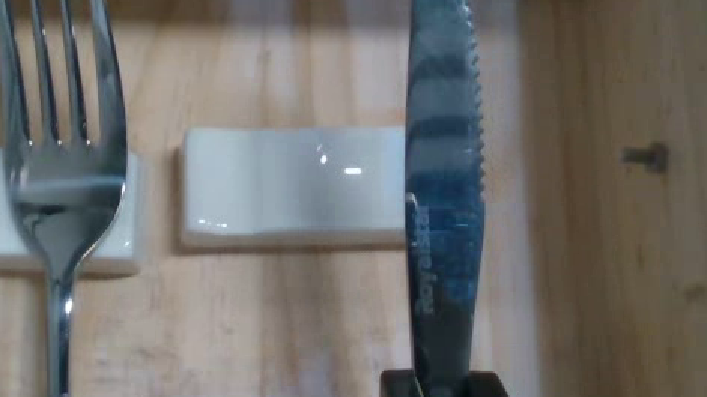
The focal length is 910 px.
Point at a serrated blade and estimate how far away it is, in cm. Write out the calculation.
Position in the image: (444, 185)
Edge pixels: (405, 175), (482, 175)
Size in the image = 482 − 405 = 77 px
Physical size ≈ 1.5 cm
Distance = focal length × physical size ÷ size in the image = 910 × 1.5 ÷ 77 = 17.7 cm
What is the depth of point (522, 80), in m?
0.28
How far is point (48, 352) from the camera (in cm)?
24.6
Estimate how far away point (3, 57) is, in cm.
24.2
